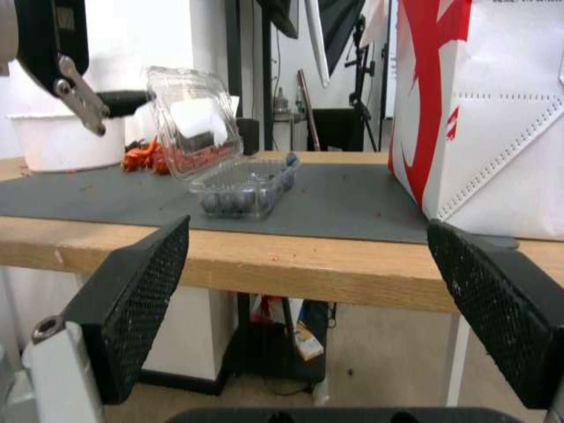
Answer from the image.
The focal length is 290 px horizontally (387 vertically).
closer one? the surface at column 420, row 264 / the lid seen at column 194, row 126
surface at column 420, row 264
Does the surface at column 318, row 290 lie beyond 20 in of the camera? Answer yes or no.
No.
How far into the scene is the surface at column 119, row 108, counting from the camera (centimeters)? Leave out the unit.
26.9
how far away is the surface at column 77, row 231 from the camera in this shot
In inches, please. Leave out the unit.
11.9
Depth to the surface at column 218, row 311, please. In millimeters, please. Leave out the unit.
1173
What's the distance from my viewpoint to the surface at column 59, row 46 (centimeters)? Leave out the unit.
21.3
